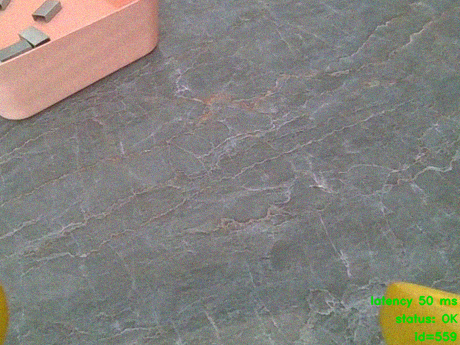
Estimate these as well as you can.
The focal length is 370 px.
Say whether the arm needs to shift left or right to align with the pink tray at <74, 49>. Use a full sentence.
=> The pink tray at <74, 49> lies to the gripper's left.
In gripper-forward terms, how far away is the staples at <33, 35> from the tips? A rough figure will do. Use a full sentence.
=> Projected onto the approach axis, the distance from the fingertips to the staples at <33, 35> comes to 22 cm.
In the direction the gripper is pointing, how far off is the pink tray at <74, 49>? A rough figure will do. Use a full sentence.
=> The forward offset of the pink tray at <74, 49> from the gripper's fingertips along the gripper's pointing direction is 15 cm.
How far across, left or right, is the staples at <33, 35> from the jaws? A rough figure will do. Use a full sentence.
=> The arm's lateral step to align the jaws with the staples at <33, 35> is 12 cm to the left.
